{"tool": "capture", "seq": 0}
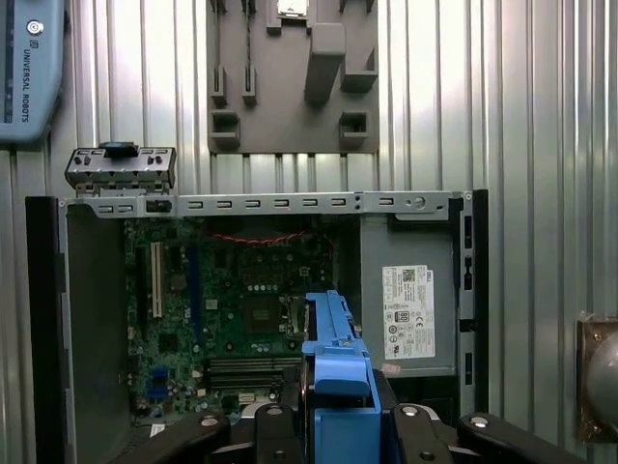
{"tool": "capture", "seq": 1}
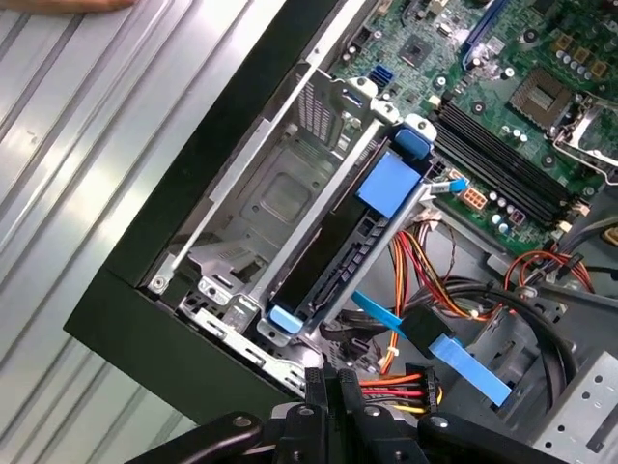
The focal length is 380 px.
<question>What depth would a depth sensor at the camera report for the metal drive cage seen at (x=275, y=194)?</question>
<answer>13.5 inches.</answer>
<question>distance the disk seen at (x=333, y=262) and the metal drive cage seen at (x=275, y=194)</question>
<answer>About 6.5 inches apart.</answer>
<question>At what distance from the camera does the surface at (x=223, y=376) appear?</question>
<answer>Roughly 6.9 inches from the viewpoint.</answer>
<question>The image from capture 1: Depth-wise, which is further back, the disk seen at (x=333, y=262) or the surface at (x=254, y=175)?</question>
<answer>The more distant is the surface at (x=254, y=175).</answer>
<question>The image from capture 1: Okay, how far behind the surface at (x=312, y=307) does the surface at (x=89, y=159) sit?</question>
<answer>Approximately 5.9 inches.</answer>
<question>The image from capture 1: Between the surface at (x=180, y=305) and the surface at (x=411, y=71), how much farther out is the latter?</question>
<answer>The gap is 5.7 inches.</answer>
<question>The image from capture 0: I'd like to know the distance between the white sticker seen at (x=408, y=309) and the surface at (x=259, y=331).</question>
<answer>Around 7.9 inches.</answer>
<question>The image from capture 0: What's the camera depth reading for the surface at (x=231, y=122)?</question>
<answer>It's about 17.2 inches away.</answer>
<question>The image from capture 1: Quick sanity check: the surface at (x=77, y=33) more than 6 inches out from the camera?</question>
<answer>yes</answer>
